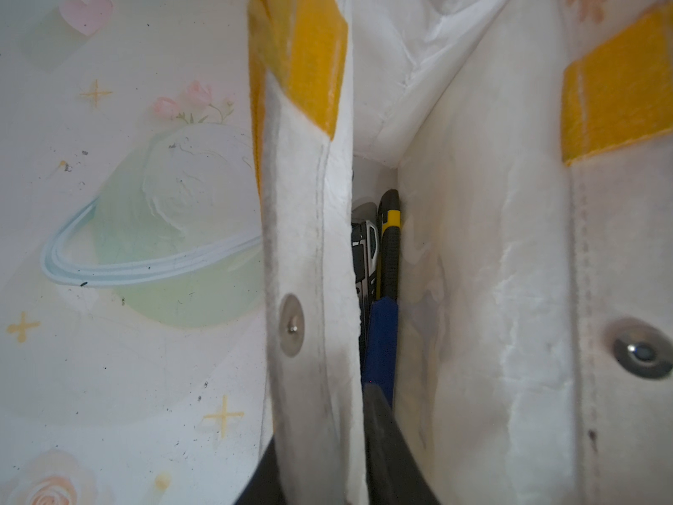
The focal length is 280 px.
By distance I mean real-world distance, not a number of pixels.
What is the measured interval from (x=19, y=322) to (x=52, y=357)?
4.0 cm

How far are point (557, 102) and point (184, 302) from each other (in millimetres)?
291

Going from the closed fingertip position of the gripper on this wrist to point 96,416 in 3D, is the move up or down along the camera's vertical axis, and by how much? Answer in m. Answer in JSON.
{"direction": "down", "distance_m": 0.080}

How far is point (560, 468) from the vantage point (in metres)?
0.098

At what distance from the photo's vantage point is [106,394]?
245 millimetres

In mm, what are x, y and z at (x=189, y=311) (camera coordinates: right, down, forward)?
(-134, 50, 262)

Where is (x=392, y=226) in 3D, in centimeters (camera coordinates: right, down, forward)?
(5.1, -2.3, 25.5)

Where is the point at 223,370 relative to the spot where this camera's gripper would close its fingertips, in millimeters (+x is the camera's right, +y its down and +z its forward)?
(-102, 50, 160)

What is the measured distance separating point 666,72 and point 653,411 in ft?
0.310

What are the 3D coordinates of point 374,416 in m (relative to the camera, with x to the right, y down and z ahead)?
(0.011, 0.042, 0.079)

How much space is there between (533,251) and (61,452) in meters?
0.360

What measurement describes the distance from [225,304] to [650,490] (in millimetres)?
267

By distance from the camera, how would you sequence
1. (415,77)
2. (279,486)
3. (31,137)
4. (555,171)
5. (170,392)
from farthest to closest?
1. (31,137)
2. (170,392)
3. (415,77)
4. (555,171)
5. (279,486)

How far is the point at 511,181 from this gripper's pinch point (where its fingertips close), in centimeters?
11.2

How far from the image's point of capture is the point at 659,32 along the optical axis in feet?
0.285

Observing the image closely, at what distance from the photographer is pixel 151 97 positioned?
0.292m

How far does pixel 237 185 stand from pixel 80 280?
0.520 ft

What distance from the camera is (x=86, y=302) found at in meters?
0.254

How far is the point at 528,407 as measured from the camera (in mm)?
109

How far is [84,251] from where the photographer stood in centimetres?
26.1

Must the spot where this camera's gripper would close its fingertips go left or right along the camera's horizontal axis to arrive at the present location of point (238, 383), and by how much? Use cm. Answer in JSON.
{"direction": "left", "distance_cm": 8.8}

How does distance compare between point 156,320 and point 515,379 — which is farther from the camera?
point 156,320

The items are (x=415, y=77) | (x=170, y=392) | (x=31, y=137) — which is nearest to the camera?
(x=415, y=77)

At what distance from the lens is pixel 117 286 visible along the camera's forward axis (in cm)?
25.9

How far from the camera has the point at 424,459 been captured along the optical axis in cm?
17.6

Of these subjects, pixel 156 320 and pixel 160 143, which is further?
pixel 160 143

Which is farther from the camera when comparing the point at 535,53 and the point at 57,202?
the point at 57,202
